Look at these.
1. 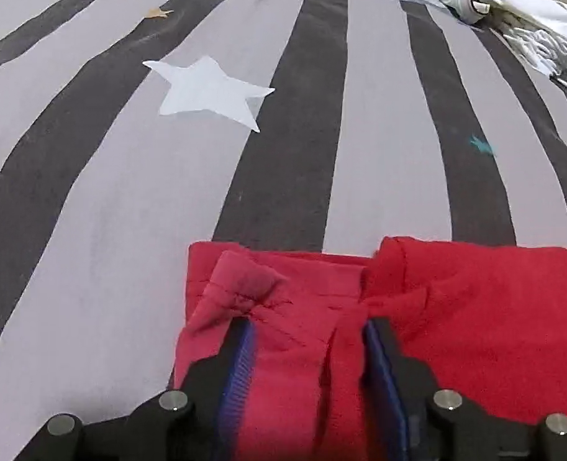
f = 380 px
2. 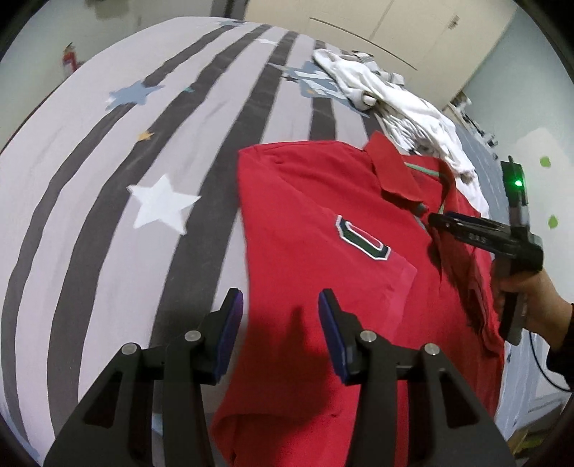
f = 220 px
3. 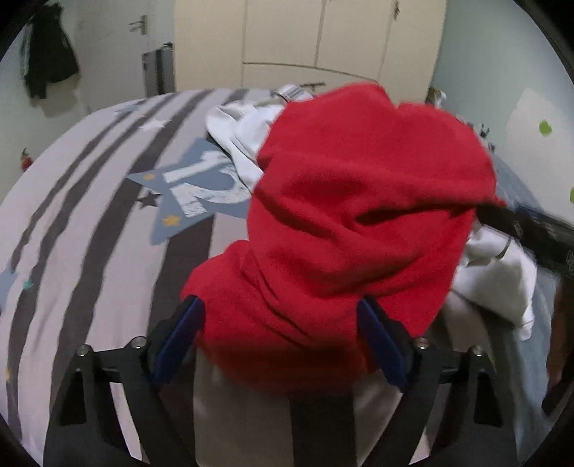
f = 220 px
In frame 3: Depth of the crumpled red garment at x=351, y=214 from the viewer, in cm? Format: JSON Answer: {"answer_cm": 8.4}
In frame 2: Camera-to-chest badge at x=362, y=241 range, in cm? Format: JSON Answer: {"answer_cm": 19.6}
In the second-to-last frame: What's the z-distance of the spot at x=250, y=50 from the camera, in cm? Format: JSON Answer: {"answer_cm": 35.8}
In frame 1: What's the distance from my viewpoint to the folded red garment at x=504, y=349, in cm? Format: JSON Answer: {"answer_cm": 10.6}
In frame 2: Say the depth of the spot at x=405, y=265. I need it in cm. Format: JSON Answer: {"answer_cm": 19.8}
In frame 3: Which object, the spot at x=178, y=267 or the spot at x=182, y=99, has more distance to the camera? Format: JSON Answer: {"answer": "spot at x=182, y=99"}
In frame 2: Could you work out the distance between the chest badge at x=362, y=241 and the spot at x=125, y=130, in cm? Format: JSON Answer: {"answer_cm": 29.2}
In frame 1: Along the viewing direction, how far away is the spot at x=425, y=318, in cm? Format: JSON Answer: {"answer_cm": 11.2}
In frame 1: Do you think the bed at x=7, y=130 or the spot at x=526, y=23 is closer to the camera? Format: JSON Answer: {"answer": "bed at x=7, y=130"}
